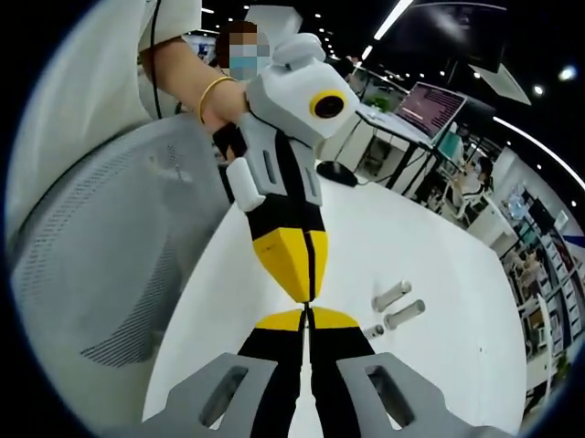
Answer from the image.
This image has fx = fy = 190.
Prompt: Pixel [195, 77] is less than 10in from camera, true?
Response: Yep

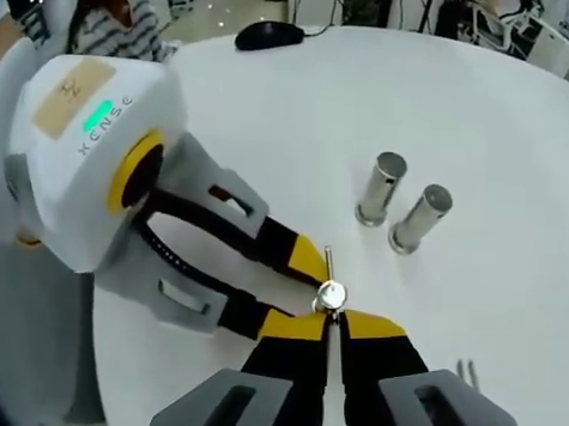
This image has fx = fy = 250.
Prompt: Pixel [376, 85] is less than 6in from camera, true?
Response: Nope

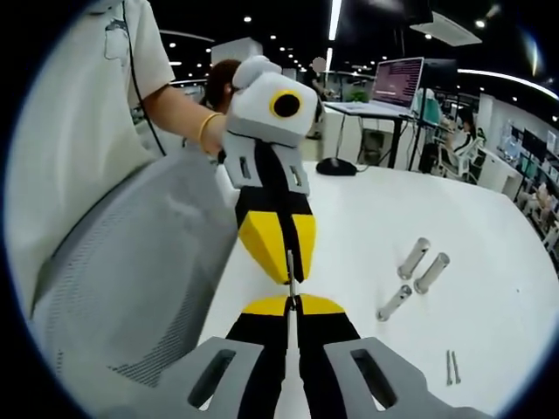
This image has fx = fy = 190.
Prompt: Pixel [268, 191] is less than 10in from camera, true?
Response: Yep

